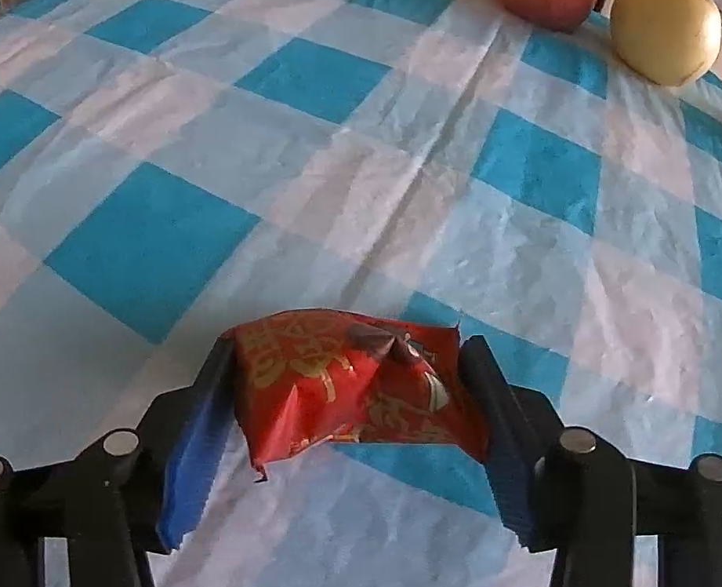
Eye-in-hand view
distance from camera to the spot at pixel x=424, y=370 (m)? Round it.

0.10 metres or so.

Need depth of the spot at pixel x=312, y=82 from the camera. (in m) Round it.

Roughly 0.20 metres from the viewpoint.

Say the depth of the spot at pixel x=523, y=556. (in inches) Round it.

Close to 4 inches.

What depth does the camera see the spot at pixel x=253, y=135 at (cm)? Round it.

The depth is 18 centimetres.

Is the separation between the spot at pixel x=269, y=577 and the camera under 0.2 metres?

Yes

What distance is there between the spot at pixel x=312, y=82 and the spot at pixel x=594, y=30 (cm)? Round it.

Around 23 centimetres, point to point.

